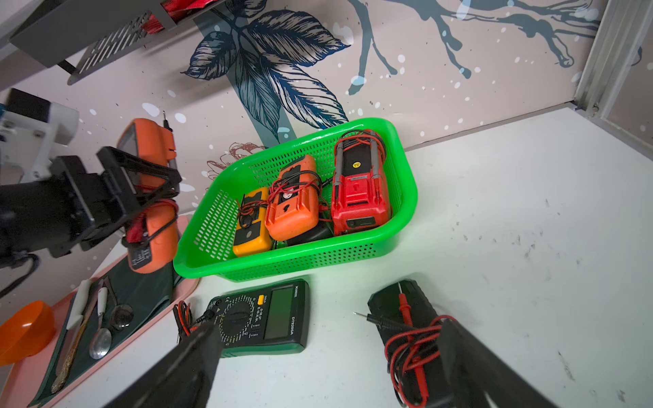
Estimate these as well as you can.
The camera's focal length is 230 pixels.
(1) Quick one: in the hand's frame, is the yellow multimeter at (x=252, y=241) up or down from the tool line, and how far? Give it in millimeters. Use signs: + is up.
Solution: -150
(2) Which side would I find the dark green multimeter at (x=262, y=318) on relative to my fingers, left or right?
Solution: left
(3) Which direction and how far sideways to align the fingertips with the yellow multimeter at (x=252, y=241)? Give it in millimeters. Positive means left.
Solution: +135
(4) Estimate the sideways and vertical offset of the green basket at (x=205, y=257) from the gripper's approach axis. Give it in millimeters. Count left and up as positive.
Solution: [+215, -168]
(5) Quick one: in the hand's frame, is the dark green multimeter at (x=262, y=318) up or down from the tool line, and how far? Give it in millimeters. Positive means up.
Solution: -187
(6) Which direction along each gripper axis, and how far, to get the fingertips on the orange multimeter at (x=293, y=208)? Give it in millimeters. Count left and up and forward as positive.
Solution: [+53, -71, +235]
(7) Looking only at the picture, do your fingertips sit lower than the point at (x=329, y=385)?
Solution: no
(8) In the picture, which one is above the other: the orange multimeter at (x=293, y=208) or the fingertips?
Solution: the orange multimeter at (x=293, y=208)
